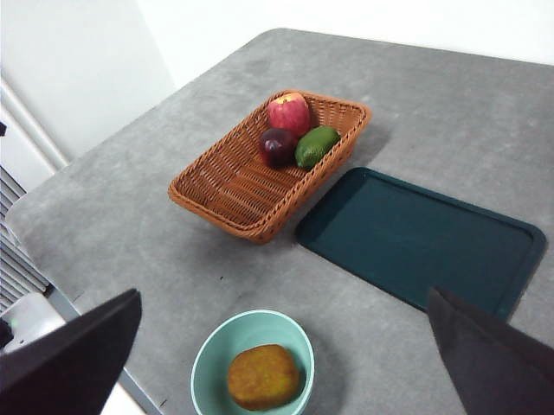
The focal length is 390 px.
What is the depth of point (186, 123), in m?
0.797
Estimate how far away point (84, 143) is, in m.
1.466
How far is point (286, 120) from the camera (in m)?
0.616
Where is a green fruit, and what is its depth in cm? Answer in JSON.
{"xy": [315, 145], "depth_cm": 56.3}
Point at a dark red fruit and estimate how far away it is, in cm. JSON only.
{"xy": [277, 147], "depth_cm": 58.0}
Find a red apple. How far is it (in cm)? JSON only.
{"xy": [289, 112], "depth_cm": 61.4}
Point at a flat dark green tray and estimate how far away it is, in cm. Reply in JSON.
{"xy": [415, 238], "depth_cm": 48.5}
